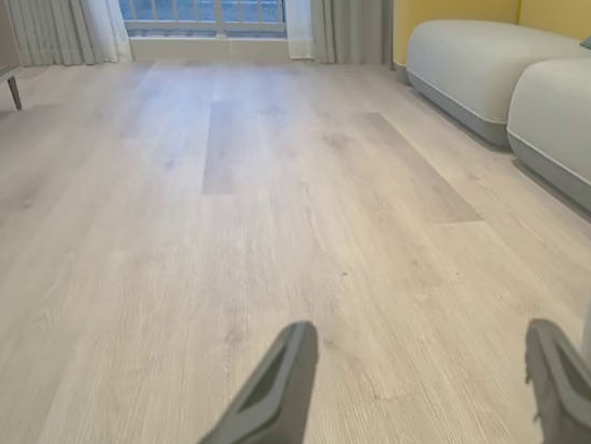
Does the spot at [409, 23] lie beyond 2 meters of the camera? Yes or no?
yes
Does the spot at [448, 97] lie beyond 5 meters of the camera? Yes or no?
no
Does the spot at [337, 0] lie beyond 7.1 meters of the camera? Yes or no?
no
Does the spot at [478, 388] lie beyond 1.3 meters of the camera? Yes or no?
no
Does the spot at [341, 215] lie beyond 3.5 meters of the camera? Yes or no?
no
